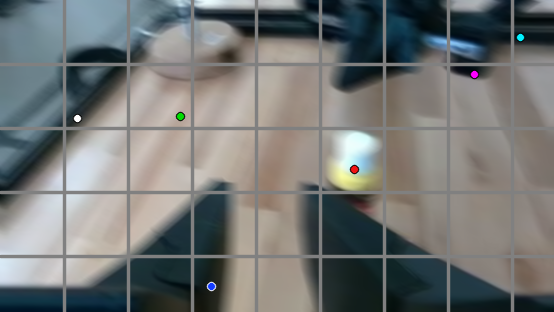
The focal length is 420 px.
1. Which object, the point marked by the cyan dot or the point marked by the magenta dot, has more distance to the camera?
point marked by the cyan dot
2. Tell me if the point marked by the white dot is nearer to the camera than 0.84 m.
Yes
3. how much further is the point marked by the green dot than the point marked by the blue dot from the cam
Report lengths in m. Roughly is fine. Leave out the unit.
0.45
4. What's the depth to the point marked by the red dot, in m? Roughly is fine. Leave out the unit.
0.32
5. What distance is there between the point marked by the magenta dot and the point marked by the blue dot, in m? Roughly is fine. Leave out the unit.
0.37
